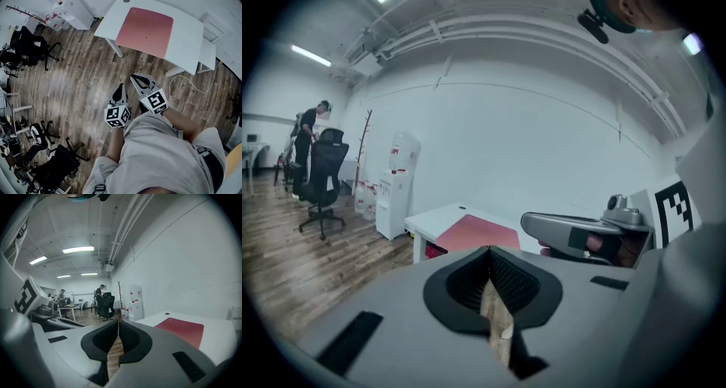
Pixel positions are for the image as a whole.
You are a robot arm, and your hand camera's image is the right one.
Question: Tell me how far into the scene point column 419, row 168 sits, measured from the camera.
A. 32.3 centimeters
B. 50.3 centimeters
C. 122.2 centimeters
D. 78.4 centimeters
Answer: C

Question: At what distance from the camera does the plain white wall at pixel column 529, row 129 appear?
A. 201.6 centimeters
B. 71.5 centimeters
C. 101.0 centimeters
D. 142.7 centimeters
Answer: C

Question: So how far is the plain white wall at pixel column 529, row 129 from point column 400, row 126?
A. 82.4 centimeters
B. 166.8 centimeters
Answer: B

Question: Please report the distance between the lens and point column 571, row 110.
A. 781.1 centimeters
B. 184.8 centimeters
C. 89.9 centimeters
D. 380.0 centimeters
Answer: C

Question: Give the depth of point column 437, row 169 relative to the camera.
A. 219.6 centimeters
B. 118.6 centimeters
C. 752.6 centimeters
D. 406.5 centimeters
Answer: B

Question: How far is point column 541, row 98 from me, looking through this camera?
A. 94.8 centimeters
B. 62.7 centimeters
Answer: A

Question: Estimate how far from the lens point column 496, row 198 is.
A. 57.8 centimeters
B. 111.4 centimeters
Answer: B

